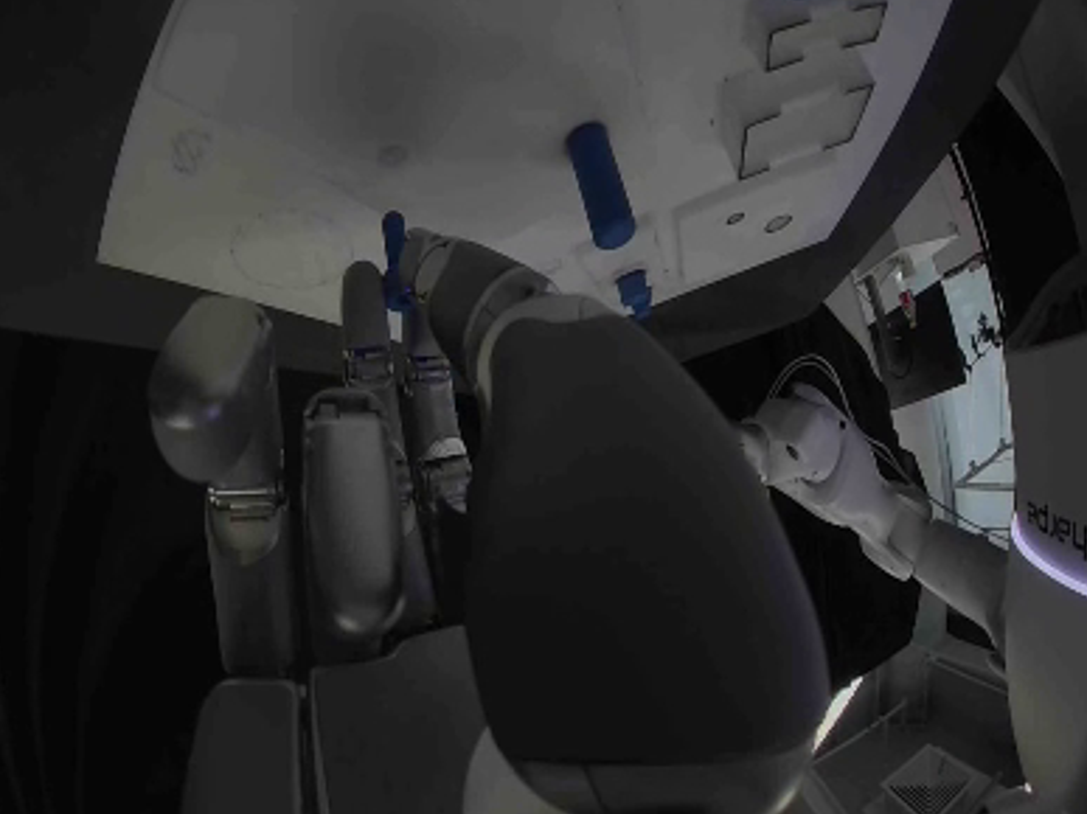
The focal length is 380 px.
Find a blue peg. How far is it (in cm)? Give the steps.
Pixel: (599, 183)
Edge pixels: (581, 124), (618, 244)
Size in the image = √((618 − 581)² + (244 − 124)²) = 126 px
Actual size ≈ 4.0 cm
Depth = focal length × actual size / size in the image = 380 × 4.0 / 126 = 12.1 cm
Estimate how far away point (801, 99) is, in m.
0.109
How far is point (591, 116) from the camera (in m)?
0.120
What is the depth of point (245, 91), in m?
0.076
